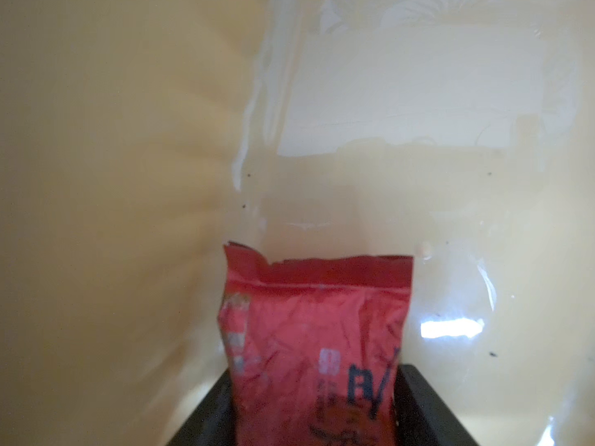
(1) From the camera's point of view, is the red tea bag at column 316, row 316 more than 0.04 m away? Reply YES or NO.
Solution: YES
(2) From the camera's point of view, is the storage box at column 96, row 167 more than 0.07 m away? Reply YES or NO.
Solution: NO
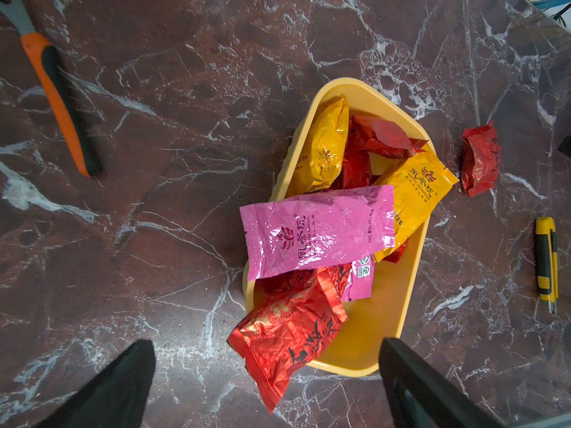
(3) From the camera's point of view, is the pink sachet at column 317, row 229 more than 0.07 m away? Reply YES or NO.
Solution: YES
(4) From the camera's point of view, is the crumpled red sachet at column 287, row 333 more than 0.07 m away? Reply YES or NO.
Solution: YES
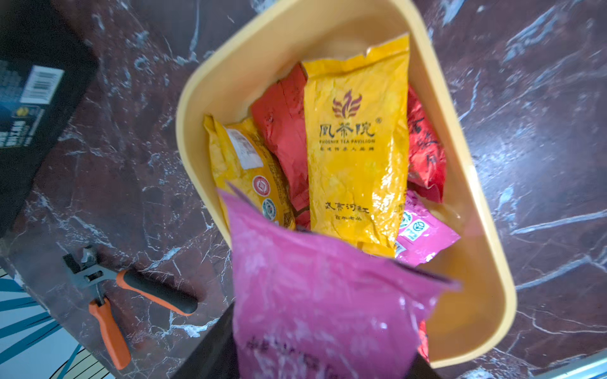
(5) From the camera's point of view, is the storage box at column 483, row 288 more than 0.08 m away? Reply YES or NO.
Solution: YES
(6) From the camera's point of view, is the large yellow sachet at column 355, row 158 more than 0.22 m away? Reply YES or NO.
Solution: NO
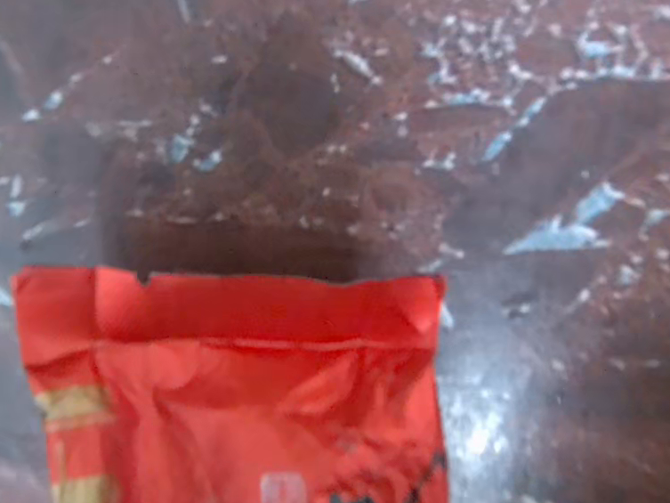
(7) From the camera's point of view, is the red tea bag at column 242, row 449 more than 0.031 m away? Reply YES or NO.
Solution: YES
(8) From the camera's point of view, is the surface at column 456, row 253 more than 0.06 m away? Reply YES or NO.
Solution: YES
